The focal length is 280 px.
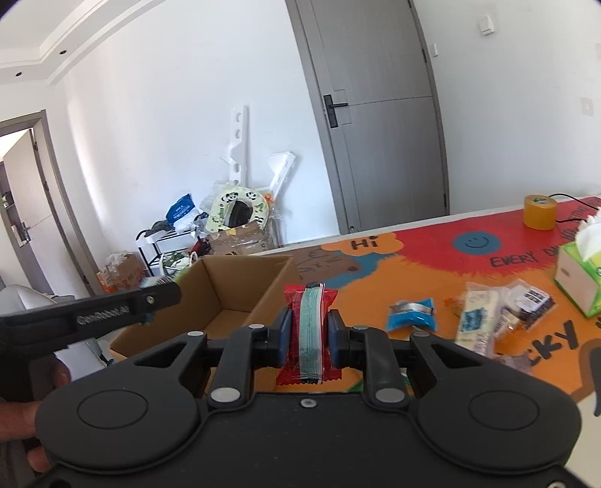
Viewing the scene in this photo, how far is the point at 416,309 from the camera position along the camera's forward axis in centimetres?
30.8

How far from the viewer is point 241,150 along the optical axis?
1.777 metres

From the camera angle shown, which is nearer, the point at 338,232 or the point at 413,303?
the point at 413,303

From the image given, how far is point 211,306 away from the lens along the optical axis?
40.4 centimetres

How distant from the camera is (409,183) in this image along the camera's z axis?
1.900m

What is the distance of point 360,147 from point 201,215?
3.844 ft

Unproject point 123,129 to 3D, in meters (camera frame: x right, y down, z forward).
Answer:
(-1.521, -0.971, 1.784)

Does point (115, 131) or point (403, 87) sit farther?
point (115, 131)

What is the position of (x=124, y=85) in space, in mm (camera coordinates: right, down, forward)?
(-1488, -1311, 1610)

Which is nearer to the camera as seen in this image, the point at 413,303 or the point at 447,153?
the point at 413,303

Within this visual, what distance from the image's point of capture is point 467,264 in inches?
15.68

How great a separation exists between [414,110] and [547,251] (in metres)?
1.649

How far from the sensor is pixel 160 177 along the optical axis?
196.7cm

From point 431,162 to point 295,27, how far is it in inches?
53.19

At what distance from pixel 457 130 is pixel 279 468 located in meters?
1.862

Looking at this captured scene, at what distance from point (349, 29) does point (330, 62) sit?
29.4 centimetres

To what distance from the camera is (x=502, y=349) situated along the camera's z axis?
24.1cm

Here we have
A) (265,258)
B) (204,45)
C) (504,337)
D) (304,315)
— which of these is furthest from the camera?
(204,45)

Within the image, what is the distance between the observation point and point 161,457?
34 millimetres

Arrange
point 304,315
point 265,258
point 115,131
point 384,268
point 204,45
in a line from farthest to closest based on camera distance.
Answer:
point 115,131 > point 204,45 > point 384,268 > point 265,258 > point 304,315

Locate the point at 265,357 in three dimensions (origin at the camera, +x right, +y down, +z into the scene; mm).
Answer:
(-15, 38, 91)

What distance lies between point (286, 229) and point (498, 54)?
5.853 ft

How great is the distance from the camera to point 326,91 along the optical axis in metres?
1.657
